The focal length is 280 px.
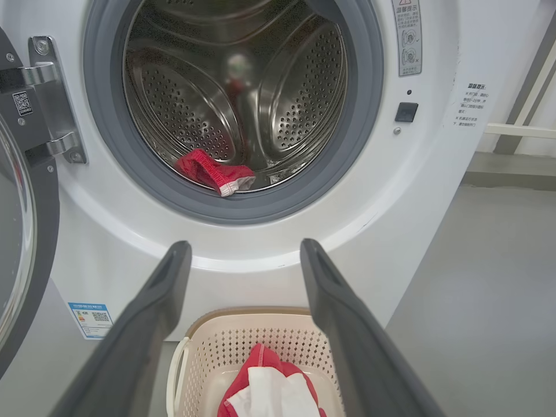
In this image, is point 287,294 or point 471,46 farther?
point 287,294

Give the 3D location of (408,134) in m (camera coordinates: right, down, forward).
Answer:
(0.147, -0.084, 0.343)

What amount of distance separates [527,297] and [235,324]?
0.759 meters

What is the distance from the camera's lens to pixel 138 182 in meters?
0.336

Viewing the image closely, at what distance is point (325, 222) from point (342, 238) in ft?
0.105

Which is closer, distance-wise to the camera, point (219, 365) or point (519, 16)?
point (519, 16)

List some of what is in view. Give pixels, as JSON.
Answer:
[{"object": "drum", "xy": [291, 98]}]

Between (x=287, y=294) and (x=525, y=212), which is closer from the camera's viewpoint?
(x=287, y=294)

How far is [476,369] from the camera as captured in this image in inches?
20.80

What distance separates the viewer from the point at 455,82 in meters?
0.312

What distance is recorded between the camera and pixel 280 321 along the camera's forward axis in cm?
44.1

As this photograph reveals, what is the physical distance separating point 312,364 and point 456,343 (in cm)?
30.5

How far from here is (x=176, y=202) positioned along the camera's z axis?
359mm

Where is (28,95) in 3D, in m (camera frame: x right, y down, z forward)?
(-0.223, -0.103, 0.227)

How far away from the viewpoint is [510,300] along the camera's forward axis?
2.347ft

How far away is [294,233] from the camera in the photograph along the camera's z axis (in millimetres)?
399

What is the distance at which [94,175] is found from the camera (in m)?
0.325

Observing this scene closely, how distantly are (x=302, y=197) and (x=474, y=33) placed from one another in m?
0.241
